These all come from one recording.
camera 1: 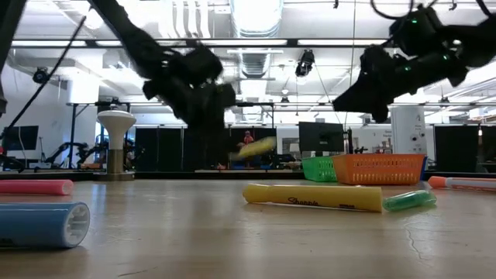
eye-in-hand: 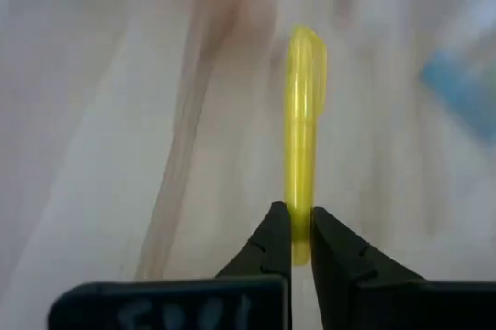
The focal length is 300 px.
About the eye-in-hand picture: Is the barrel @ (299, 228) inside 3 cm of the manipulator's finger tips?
Yes

